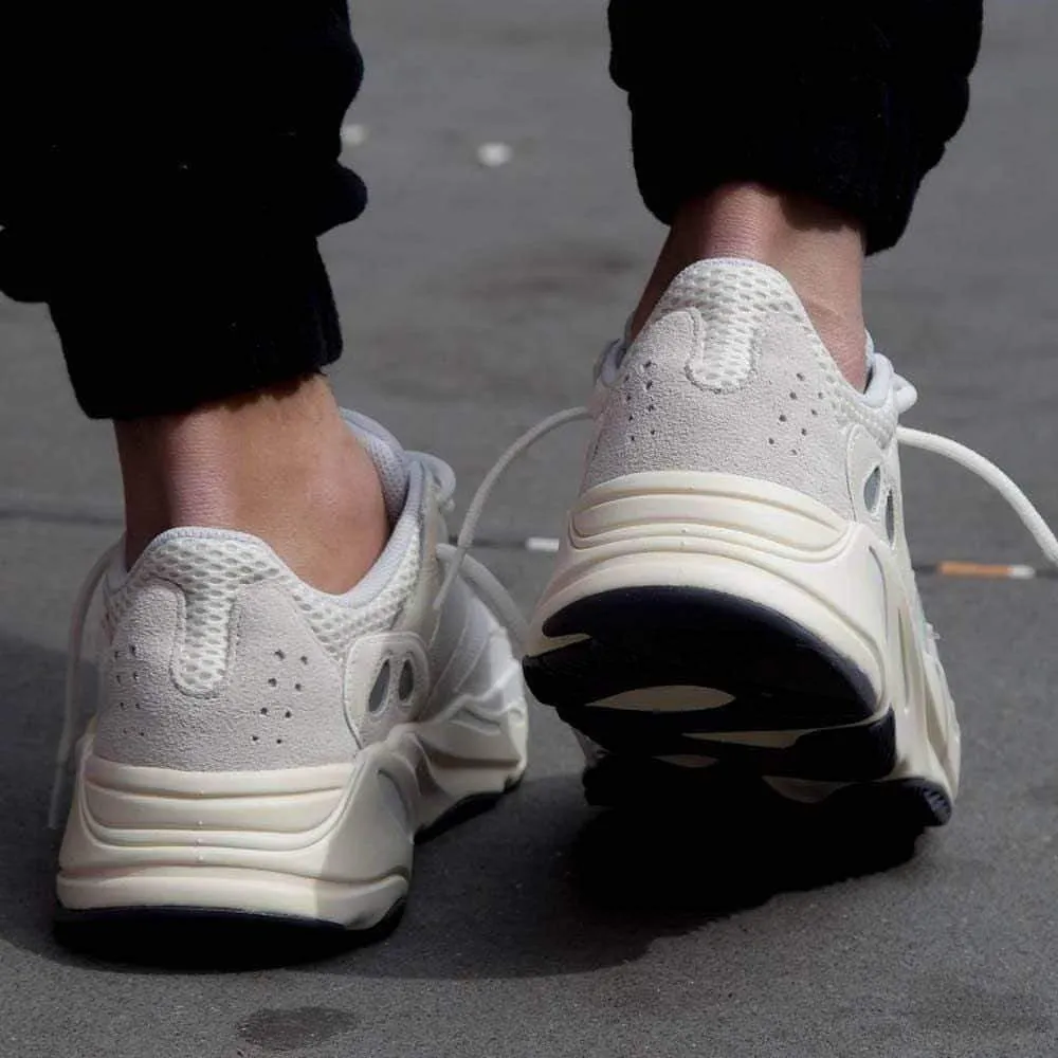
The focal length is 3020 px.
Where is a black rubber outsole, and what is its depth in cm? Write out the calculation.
Location: (731, 667)
Endpoints: (531, 657), (947, 797)
Apparent size = √((947 − 531)² + (797 − 657)²) = 439 px
True size ≈ 11.0 cm
Depth = focal length × true size ÷ apparent size = 3020 × 11.0 ÷ 439 = 75.7 cm
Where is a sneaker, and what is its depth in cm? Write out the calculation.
Location: (744, 565)
Endpoints: (689, 269), (790, 798)
Apparent size = √((790 − 689)² + (798 − 269)²) = 539 px
True size ≈ 13.9 cm
Depth = focal length × true size ÷ apparent size = 3020 × 13.9 ÷ 539 = 77.9 cm
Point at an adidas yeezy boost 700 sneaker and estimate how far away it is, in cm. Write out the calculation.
Location: (287, 722)
Endpoints: (58, 891), (481, 578)
Apparent size = √((481 − 58)² + (891 − 578)²) = 526 px
True size ≈ 14.0 cm
Depth = focal length × true size ÷ apparent size = 3020 × 14.0 ÷ 526 = 80.4 cm
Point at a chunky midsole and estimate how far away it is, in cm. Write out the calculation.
Location: (284, 824)
Endpoints: (61, 869), (522, 767)
Apparent size = √((522 − 61)² + (869 − 767)²) = 472 px
True size ≈ 12.5 cm
Depth = focal length × true size ÷ apparent size = 3020 × 12.5 ÷ 472 = 80.0 cm
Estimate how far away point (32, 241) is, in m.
0.791
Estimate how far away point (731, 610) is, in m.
0.743
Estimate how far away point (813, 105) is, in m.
0.781
